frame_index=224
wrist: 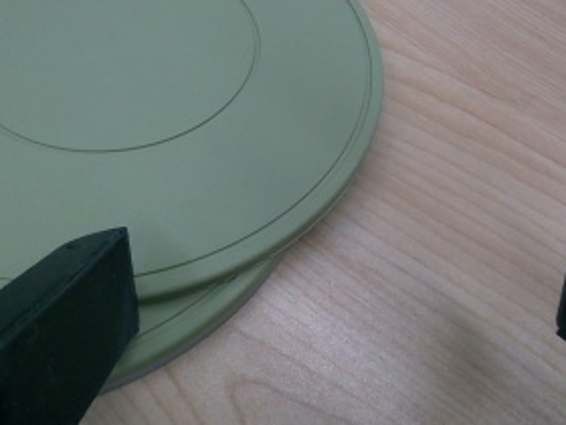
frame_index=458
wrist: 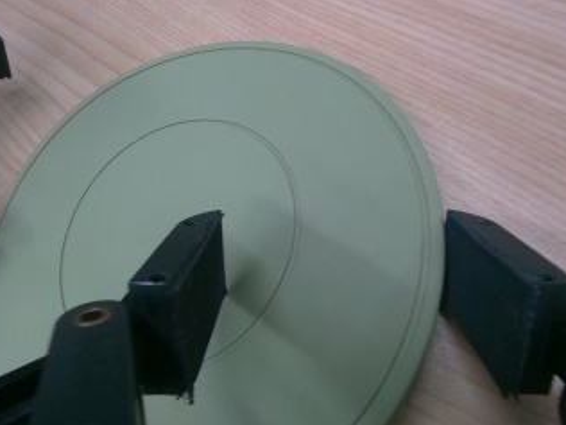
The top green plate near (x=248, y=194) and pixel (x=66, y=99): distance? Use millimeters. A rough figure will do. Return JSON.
{"answer_mm": 136}
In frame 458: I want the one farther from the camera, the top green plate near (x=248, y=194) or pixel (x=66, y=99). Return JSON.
{"answer": "pixel (x=66, y=99)"}
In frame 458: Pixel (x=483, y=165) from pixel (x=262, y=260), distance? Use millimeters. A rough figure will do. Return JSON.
{"answer_mm": 73}
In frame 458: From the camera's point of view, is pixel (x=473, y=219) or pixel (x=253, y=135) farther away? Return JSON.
{"answer": "pixel (x=253, y=135)"}
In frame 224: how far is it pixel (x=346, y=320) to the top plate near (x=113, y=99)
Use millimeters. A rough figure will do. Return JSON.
{"answer_mm": 79}
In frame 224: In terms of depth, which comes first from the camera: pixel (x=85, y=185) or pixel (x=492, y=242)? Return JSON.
{"answer": "pixel (x=85, y=185)"}
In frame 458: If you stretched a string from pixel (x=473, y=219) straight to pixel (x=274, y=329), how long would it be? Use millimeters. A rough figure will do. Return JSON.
{"answer_mm": 51}
